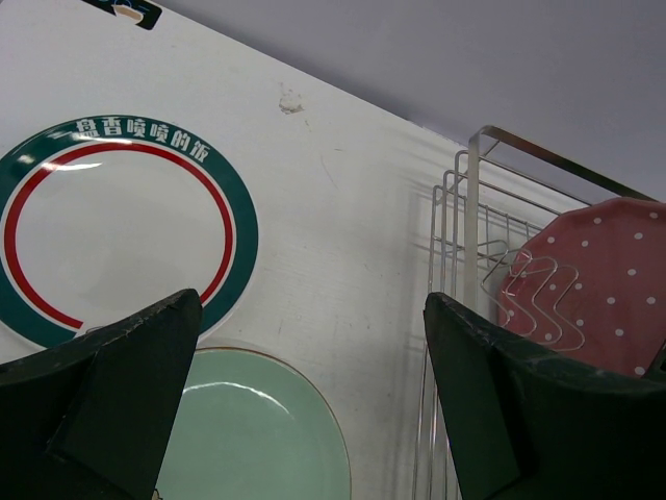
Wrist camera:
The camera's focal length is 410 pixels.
With respect to the white teal-rimmed plate near [126, 210], the teal plate near [257, 436] is positioned to the right in the frame.
Looking at the image, the teal plate near [257, 436] is positioned relative to the pink dotted scalloped plate near [584, 291] in this vertical direction: down.
the on-screen vertical direction for getting the pink dotted scalloped plate near [584, 291] to the white teal-rimmed plate near [126, 210] is up
The pink dotted scalloped plate near [584, 291], when compared with the teal plate near [257, 436] in the photo, sits on the right.
